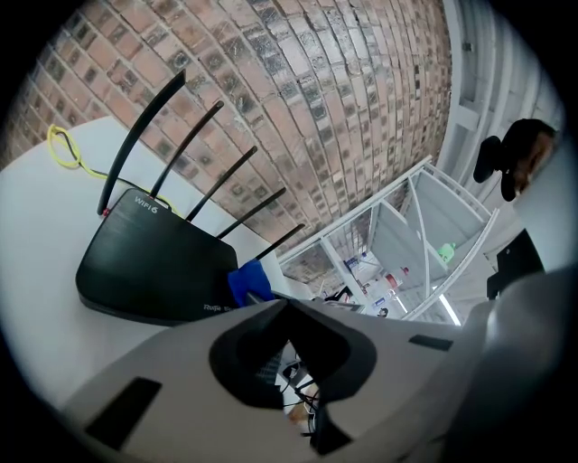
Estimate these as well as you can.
- Which is closer to where the photo was taken from, the spot at (290, 186) or the spot at (306, 231)?
- the spot at (290, 186)
- Find out if the spot at (309, 184) is farther than 120 centimeters from the camera
Return a boolean.
- false
- The spot at (203, 138) nearer to the lens than the spot at (243, 293)? Return a boolean.
- false
- How far does the camera sit from the spot at (245, 231)?
- about 54.6 centimeters
- I want to know how far the spot at (234, 216) is from the camera.
- about 51.9 centimeters
- Can you estimate how far the spot at (234, 216) is from the spot at (203, 138)?
- about 29.7 centimeters
